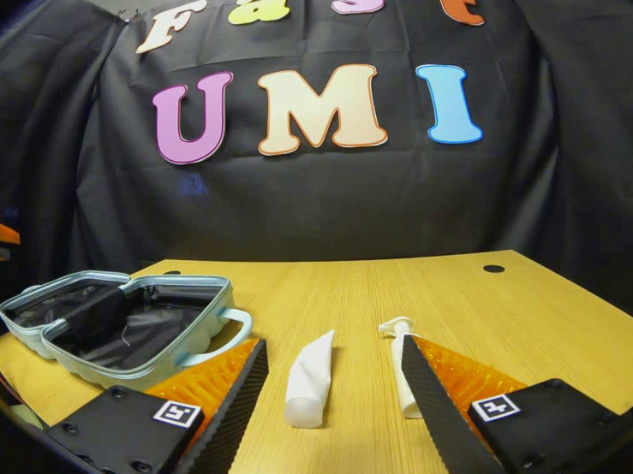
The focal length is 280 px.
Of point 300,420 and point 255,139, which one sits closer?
point 300,420

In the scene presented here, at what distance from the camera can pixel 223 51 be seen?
2.369ft

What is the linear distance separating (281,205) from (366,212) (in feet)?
0.815

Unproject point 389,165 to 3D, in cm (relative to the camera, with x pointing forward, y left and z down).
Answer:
(73.0, -20.4, -22.8)

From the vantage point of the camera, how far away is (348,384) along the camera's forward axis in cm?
27.9

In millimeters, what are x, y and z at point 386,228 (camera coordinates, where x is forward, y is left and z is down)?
(768, -201, -26)

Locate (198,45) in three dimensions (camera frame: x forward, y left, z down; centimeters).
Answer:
(72.0, 47.0, -81.2)

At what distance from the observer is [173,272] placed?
75.6cm

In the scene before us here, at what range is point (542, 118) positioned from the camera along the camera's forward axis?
62.3 cm

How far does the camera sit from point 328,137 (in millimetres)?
742

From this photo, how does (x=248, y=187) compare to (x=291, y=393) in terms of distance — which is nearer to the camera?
(x=291, y=393)

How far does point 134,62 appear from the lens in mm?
742

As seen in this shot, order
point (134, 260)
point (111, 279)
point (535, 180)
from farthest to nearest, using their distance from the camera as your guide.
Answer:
1. point (134, 260)
2. point (535, 180)
3. point (111, 279)

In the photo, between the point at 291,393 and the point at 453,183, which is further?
the point at 453,183

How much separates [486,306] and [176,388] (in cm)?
49.1

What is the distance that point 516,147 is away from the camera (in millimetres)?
666

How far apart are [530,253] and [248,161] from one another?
39.33 inches

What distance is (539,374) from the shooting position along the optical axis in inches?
8.19

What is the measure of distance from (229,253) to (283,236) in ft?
0.657

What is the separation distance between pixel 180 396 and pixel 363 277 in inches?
22.76

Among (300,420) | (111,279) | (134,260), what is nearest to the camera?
(300,420)

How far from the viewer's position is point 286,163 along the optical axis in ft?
2.531

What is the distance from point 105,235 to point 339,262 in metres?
0.960
